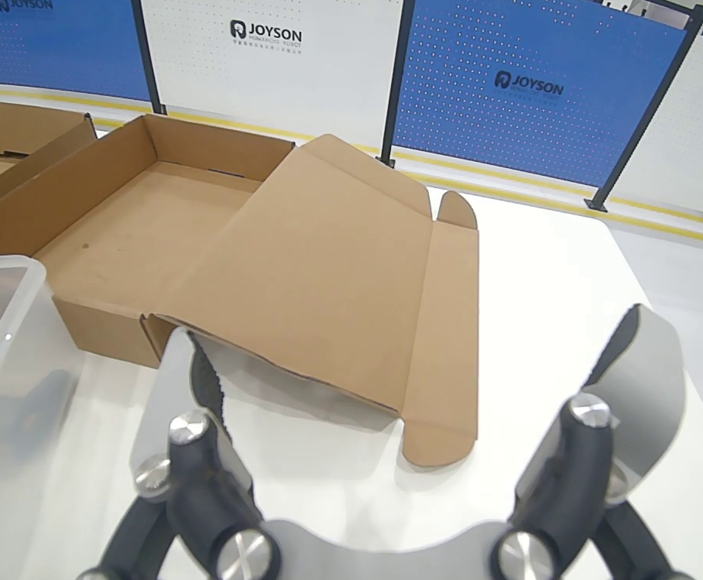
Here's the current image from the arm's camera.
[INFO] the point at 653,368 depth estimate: 7.6 cm
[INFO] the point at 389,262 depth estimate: 41.5 cm
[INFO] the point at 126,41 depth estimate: 230.0 cm
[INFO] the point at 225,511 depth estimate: 6.9 cm
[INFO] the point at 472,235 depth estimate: 49.7 cm
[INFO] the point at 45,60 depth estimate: 245.5 cm
